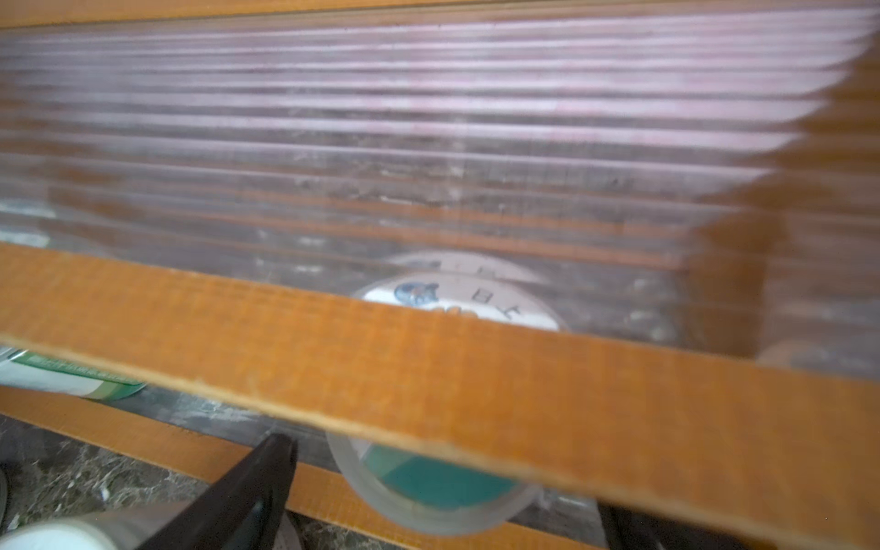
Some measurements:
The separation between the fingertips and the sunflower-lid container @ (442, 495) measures 0.011 m.
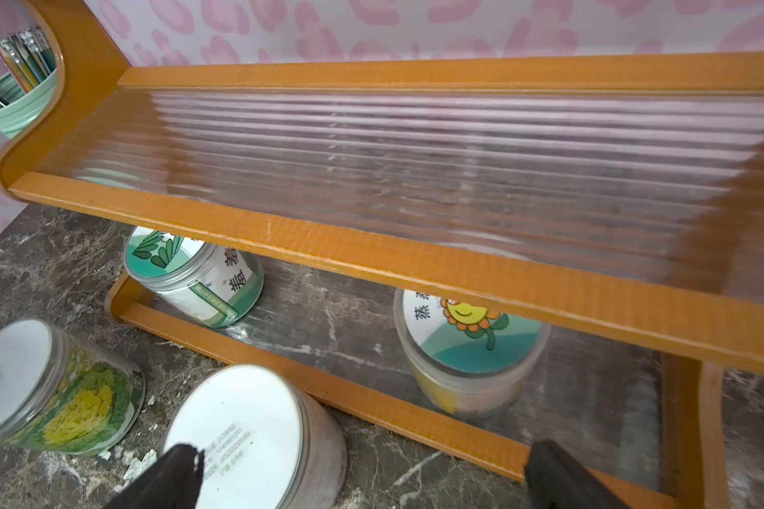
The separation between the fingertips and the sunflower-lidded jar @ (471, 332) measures 0.109 m.
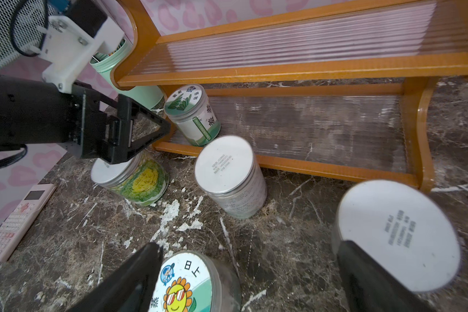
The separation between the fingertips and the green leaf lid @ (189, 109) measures 0.278 m.
